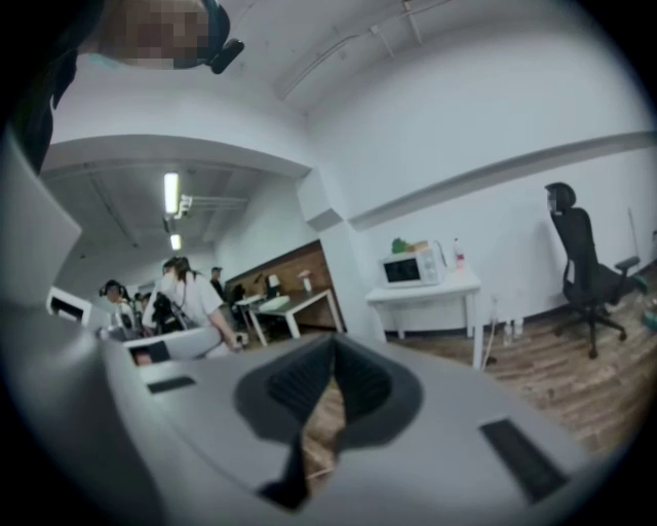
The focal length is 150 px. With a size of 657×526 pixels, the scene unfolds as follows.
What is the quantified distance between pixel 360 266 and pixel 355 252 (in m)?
0.17

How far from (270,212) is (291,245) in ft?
2.51

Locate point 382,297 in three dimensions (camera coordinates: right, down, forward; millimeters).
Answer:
(368, 288, 1072)

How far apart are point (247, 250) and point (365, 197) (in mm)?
2974

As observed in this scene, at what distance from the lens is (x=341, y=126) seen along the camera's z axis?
1406 millimetres

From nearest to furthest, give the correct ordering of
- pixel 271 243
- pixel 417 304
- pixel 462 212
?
1. pixel 462 212
2. pixel 417 304
3. pixel 271 243

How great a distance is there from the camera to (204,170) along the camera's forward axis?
2.15 m

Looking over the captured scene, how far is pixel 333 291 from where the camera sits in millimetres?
2165

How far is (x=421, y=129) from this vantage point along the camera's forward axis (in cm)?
98.0

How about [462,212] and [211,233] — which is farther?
[211,233]

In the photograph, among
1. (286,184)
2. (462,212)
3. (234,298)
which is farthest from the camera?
(234,298)

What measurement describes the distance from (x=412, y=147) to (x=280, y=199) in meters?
1.95

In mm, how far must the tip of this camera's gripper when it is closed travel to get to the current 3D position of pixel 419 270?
1036

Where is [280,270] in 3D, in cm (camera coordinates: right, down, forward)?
(-98.5, 24.2, 284.6)

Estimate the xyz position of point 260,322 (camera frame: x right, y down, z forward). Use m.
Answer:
(-1.561, 1.391, 3.007)

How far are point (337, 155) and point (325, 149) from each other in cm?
20.1

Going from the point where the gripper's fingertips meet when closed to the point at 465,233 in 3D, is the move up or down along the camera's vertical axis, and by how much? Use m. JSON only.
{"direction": "up", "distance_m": 0.267}

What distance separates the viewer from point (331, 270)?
6.064ft

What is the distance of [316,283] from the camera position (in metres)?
2.32

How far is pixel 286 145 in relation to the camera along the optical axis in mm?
1325

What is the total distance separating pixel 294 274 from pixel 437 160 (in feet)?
8.18

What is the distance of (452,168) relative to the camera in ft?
3.07

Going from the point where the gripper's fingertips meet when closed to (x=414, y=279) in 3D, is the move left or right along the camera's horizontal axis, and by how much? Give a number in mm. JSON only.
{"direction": "right", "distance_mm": 589}

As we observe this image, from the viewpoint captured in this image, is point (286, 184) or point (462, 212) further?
point (286, 184)

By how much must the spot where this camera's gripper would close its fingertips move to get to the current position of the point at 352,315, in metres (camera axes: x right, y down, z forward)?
(0.254, 0.643, 1.661)

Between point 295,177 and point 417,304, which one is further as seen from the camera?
point 295,177

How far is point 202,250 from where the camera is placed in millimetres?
4821
